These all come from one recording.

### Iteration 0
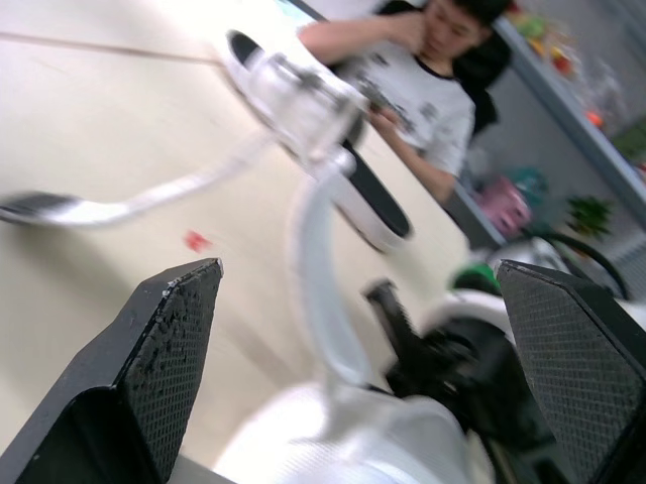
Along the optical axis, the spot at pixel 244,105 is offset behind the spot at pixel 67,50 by 13.5 cm.

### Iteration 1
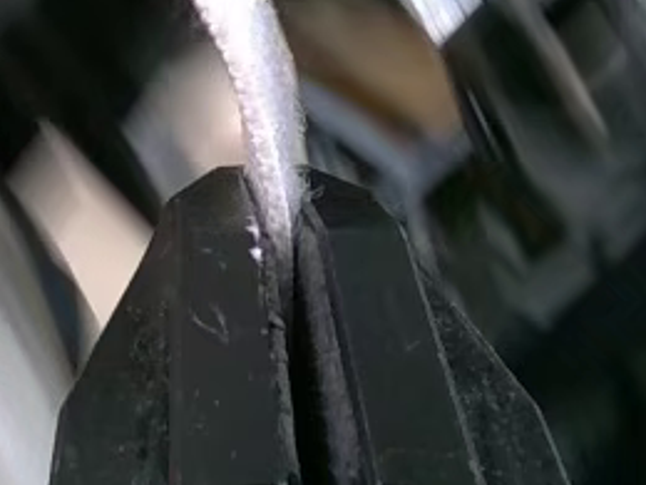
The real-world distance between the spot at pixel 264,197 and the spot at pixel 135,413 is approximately 2.3 cm.
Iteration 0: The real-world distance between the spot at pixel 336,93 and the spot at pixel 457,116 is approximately 84.8 cm.
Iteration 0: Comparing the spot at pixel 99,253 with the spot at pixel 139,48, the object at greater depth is the spot at pixel 139,48.
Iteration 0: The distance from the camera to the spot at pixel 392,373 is 20.1 cm.
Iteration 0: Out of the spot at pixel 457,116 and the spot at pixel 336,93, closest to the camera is the spot at pixel 336,93.
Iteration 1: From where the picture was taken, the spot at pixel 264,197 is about 8.1 cm away.
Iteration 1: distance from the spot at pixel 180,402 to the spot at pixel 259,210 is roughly 2.2 cm
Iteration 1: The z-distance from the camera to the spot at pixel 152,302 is 7.2 cm.
